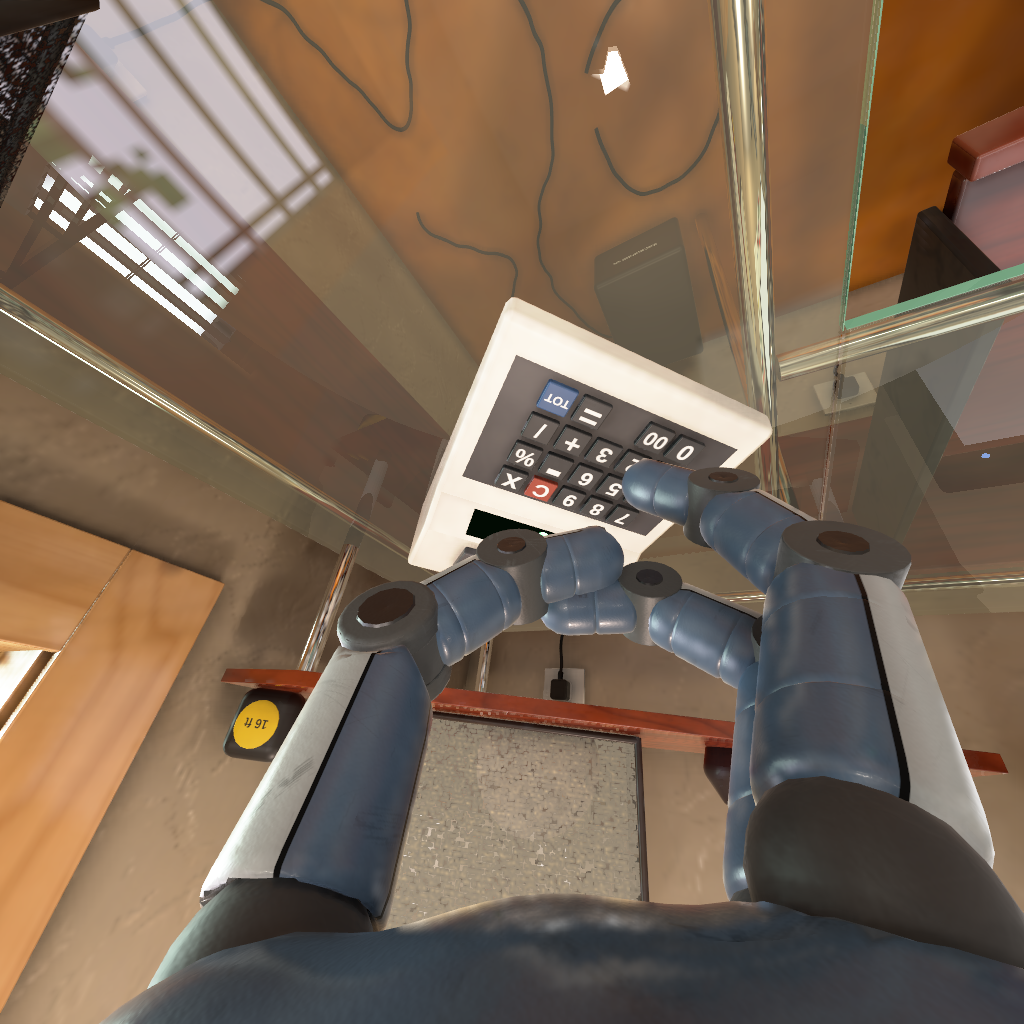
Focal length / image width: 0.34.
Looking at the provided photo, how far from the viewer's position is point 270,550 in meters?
0.56

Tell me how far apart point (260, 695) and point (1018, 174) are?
0.76 m

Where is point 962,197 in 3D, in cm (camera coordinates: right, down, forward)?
(29.0, -20.3, 25.5)

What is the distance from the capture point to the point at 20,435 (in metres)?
0.38

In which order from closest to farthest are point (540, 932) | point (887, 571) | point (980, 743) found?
point (540, 932) < point (887, 571) < point (980, 743)

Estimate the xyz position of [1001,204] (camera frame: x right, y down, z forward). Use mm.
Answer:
(316, -199, 255)

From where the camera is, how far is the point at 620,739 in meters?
0.44

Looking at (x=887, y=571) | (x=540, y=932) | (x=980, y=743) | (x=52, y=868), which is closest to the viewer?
(x=540, y=932)

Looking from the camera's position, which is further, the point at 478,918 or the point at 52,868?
the point at 52,868

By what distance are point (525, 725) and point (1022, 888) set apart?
1.790 ft

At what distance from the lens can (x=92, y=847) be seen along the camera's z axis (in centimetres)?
37.1

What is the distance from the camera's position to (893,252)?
822 millimetres

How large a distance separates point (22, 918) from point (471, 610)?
1.797ft

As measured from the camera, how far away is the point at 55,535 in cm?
37.3

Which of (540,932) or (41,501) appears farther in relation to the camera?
(41,501)

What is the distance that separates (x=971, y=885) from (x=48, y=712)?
1.868 feet

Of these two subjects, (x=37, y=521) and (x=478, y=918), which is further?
(x=37, y=521)

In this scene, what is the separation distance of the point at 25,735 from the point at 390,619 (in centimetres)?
50.0

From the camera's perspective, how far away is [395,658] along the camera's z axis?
7.0cm

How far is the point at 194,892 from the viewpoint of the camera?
16.80 inches

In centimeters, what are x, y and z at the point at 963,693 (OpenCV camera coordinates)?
(57.7, 23.2, 50.5)

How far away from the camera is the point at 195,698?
18.01 inches

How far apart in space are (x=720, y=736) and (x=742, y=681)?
14.15 inches
